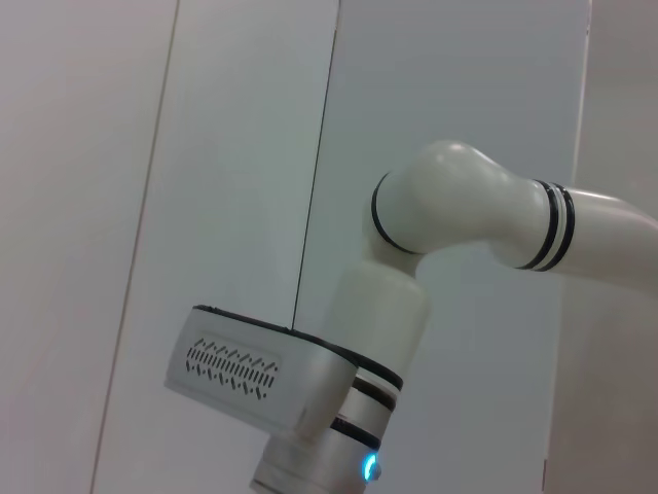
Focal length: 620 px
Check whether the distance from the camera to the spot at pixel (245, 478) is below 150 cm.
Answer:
Yes
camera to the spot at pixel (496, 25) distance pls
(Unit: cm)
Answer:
~95.0 cm
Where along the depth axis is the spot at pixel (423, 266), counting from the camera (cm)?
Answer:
~92.2 cm
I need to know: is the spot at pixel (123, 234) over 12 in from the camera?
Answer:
Yes
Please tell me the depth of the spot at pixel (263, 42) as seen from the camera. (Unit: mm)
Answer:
~834 mm
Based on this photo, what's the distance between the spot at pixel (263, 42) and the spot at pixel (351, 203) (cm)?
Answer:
~27.5 cm
